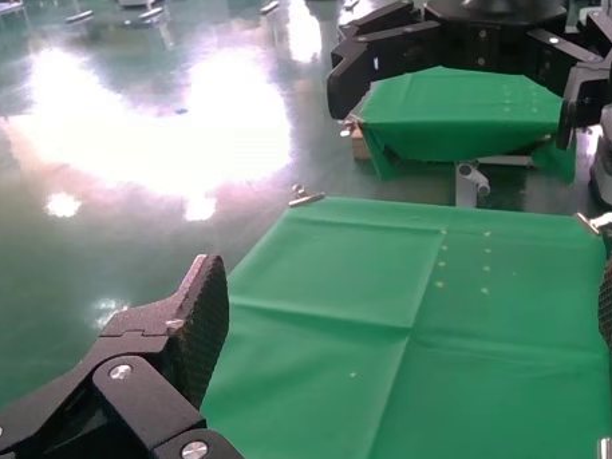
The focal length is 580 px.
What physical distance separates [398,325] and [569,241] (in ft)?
1.27

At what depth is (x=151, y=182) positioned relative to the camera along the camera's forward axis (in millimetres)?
3041

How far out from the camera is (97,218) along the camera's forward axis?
2.79 metres

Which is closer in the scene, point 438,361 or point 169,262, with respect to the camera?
point 438,361

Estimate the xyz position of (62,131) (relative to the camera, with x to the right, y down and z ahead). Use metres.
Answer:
(-1.442, -0.585, 3.684)

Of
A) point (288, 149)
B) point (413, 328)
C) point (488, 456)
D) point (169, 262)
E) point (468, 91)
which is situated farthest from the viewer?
point (288, 149)

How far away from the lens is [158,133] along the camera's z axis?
3587 millimetres

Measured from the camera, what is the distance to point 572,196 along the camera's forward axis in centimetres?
249.1

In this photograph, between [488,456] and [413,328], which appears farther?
[413,328]

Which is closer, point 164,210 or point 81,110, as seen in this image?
point 164,210

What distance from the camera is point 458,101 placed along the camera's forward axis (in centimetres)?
172.9

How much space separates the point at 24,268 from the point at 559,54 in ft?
8.37

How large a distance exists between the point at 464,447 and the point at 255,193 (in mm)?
2311

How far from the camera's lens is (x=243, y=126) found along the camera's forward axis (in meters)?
3.59

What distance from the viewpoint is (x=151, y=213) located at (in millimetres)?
2785

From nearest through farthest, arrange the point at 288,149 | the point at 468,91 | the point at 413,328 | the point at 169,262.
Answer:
the point at 413,328, the point at 468,91, the point at 169,262, the point at 288,149

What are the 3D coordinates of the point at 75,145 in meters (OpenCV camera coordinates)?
(-1.303, -0.482, 3.515)

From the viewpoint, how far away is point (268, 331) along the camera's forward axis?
85.8 cm

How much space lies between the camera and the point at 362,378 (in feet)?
2.50

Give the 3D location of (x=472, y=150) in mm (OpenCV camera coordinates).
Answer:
(490, -233, 1676)

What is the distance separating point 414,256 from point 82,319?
1.58 m

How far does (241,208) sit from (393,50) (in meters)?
2.49

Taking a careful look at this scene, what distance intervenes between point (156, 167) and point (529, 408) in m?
2.77
